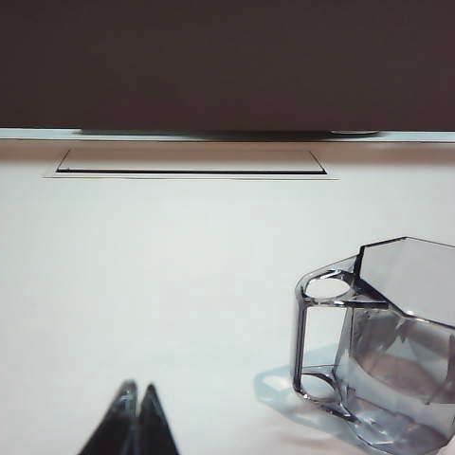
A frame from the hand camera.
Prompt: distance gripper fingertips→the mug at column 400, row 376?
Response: Approx. 173 mm

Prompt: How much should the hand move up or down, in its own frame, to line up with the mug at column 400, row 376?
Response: Down: 90 mm

